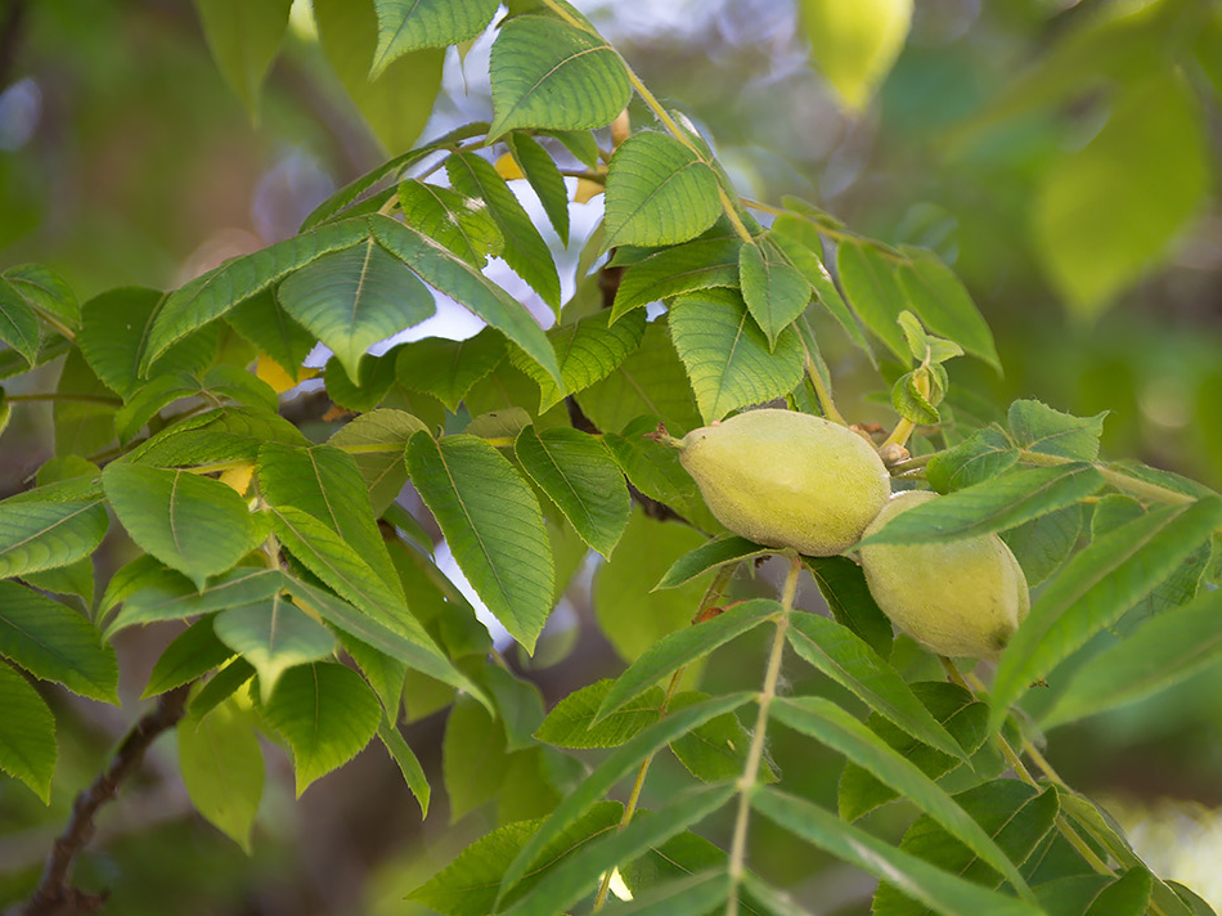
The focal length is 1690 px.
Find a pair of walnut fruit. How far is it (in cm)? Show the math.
Position in the image: (850, 506)
Edge pixels: (702, 427), (1015, 629)
Size in the image = √((1015 − 702)² + (629 − 427)²) = 373 px
True size ≈ 8.7 cm
Depth = focal length × true size / size in the image = 1690 × 8.7 / 373 = 39.4 cm
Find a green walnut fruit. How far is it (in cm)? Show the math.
Position in the image: (787, 479)
Edge pixels: (681, 452), (886, 502)
Size in the image = √((886 − 681)² + (502 − 452)²) = 211 px
True size ≈ 4.9 cm
Depth = focal length × true size / size in the image = 1690 × 4.9 / 211 = 39.2 cm
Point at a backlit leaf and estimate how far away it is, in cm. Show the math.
Position in the image: (488, 528)
Edge pixels: (425, 434), (542, 627)
Size in the image = √((542 − 425)² + (627 − 434)²) = 226 px
True size ≈ 5.3 cm
Depth = focal length × true size / size in the image = 1690 × 5.3 / 226 = 39.6 cm
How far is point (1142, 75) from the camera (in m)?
0.424
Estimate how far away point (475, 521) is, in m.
0.396
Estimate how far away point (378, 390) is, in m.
0.447
